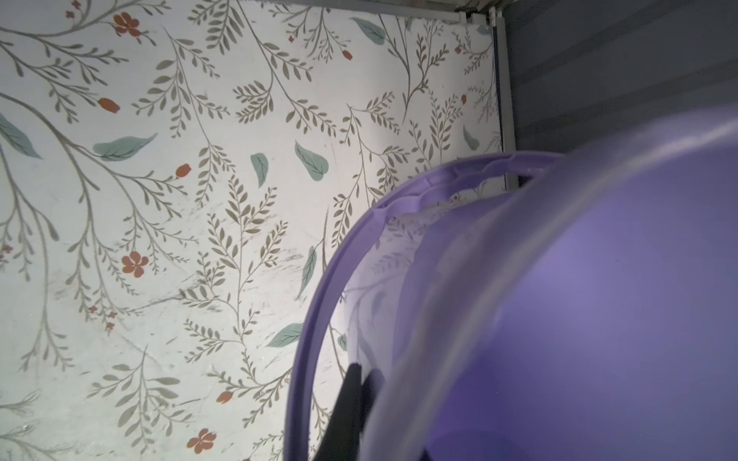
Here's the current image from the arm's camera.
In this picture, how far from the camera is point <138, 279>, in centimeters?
16.9 cm
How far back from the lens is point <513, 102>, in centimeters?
31.3 cm
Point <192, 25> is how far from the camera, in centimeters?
17.3 cm
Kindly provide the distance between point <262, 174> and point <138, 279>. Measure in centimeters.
10.3 cm
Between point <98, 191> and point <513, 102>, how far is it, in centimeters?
39.5 cm
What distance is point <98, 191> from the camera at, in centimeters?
15.9 cm
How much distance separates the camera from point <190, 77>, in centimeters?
17.4 cm
